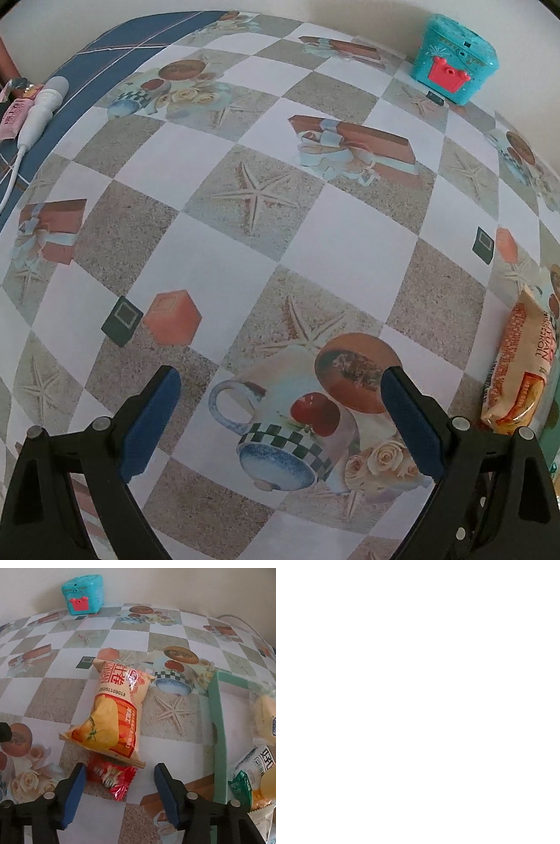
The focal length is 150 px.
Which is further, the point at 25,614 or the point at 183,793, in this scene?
the point at 25,614

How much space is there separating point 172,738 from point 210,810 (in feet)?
0.271

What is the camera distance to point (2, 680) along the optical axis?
0.569 ft

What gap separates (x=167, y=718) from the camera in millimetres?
150

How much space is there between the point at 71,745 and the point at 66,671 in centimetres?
10.2

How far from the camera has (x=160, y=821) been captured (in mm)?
97

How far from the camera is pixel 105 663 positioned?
13.3 centimetres

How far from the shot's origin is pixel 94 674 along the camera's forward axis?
0.178 meters

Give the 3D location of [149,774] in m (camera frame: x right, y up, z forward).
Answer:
(0.010, -0.057, 0.119)

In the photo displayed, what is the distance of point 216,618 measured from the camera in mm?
311

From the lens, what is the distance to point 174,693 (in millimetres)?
168

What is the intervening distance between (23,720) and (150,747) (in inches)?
5.59

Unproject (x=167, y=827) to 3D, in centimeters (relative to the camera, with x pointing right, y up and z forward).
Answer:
(2.8, -9.6, 9.4)

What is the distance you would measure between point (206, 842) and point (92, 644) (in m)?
0.248

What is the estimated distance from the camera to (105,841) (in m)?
0.084

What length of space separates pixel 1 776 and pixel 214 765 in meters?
0.217

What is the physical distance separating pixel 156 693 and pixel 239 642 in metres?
0.266

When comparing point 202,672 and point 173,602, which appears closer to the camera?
point 202,672

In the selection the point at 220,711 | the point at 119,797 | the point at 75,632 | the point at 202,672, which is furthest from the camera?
the point at 75,632

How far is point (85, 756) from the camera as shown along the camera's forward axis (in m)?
0.124

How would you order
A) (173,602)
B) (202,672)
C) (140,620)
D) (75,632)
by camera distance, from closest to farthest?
(202,672) < (75,632) < (140,620) < (173,602)

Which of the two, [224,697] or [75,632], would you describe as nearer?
[224,697]

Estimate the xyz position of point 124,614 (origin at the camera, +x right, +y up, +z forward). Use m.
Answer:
(-0.022, 0.195, 0.283)
